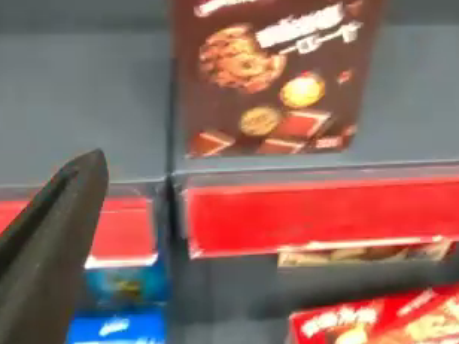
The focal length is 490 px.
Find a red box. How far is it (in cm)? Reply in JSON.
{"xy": [400, 340], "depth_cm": 51.0}
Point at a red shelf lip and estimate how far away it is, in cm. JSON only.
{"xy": [385, 206], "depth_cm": 26.8}
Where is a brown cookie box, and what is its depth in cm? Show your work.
Pixel: (282, 27)
Edge pixels: (175, 35), (373, 35)
Span in the image = 373 - 175 = 198 px
True span ~ 8.7 cm
Depth = focal length * true span / span in the image = 490 * 8.7 / 198 = 21.5 cm
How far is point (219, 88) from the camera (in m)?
0.233
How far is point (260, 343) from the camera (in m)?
0.604
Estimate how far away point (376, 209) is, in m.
0.268
